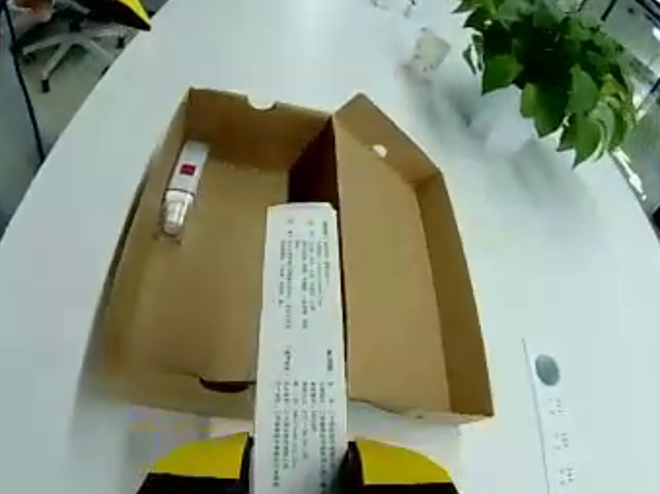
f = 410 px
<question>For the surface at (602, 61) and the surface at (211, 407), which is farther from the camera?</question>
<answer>The surface at (602, 61)</answer>
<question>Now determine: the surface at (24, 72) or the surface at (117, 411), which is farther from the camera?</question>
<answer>The surface at (24, 72)</answer>
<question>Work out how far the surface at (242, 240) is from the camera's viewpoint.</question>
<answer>15.4 in</answer>
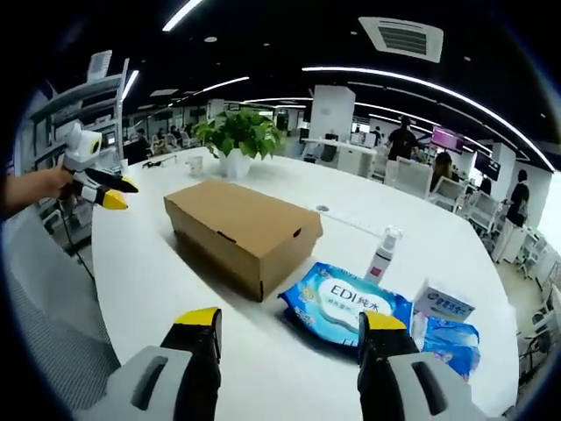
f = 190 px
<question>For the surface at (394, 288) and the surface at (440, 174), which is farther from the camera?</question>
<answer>The surface at (440, 174)</answer>
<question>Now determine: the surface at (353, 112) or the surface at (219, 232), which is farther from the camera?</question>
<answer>The surface at (353, 112)</answer>
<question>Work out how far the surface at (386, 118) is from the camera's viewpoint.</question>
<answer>197.3 in</answer>
